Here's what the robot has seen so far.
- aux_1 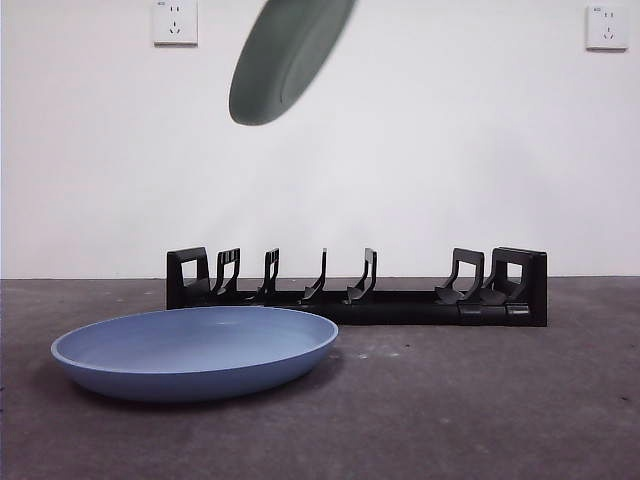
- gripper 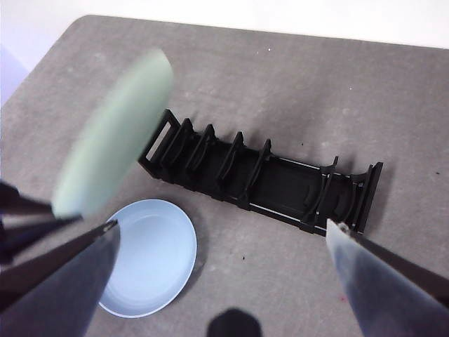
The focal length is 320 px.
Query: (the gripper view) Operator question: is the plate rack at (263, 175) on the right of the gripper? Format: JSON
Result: {"value": true}
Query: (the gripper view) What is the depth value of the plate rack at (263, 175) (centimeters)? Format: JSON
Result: {"value_cm": 57.9}
